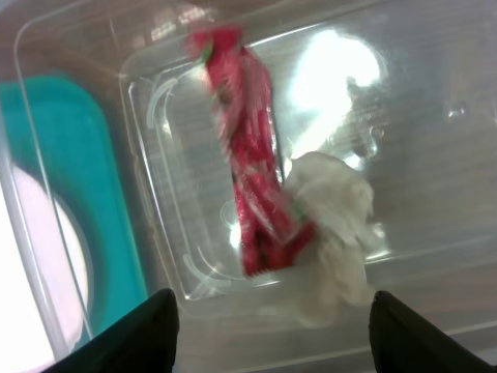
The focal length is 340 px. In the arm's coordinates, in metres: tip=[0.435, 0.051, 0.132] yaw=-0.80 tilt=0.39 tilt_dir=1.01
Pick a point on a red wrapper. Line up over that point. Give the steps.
Red wrapper: pixel (276, 228)
Going straight down, the gripper lands at: (292, 228)
Gap right in the picture ≈ -0.010 m
Gap up in the picture ≈ 0.000 m
Picture right, in the arm's axes = (cos(yaw), sin(yaw)) = (cos(-0.80), sin(-0.80)) = (0.697, -0.717)
Picture up, in the arm's axes = (-sin(yaw), cos(yaw)) = (0.717, 0.697)
Move = gap right × picture right + gap up × picture up = -0.010 × (0.697, -0.717) + 0.000 × (0.717, 0.697) = (-0.007, 0.007) m
Goal = tip + move = (0.435, 0.051) + (-0.007, 0.007) = (0.428, 0.058) m
Distance to move = √((-0.007)² + 0.007²) = 0.010 m
Lined up already (within 0.02 m)? 0.010 < 0.02, so yes
